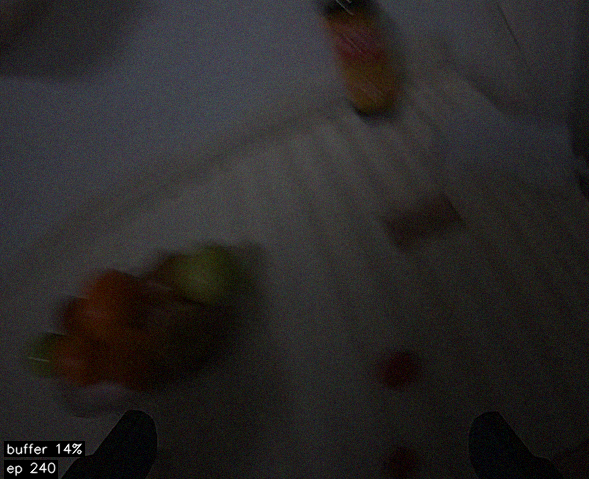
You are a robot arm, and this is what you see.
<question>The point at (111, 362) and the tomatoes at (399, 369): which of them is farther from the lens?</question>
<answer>point at (111, 362)</answer>
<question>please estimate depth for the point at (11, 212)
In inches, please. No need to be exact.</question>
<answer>20</answer>
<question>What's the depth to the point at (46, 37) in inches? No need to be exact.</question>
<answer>14</answer>
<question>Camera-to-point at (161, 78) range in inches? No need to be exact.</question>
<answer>18</answer>
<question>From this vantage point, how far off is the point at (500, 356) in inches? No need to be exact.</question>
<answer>11</answer>
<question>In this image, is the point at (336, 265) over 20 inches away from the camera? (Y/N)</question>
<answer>N.</answer>
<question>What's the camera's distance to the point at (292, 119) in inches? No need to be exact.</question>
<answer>21</answer>
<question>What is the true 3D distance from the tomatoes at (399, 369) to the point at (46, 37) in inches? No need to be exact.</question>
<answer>20</answer>
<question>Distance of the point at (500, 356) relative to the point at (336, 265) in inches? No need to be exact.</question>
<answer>7</answer>
